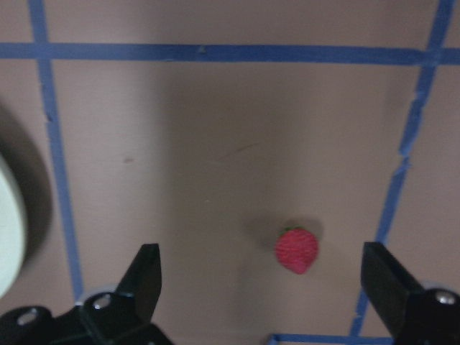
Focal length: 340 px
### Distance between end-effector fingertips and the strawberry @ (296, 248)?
9.9 cm

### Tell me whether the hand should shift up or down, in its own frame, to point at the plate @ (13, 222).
down

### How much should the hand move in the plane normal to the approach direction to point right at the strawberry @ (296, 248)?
right by 3.2 cm; down by 3.7 cm

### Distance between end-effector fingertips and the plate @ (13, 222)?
20.7 cm

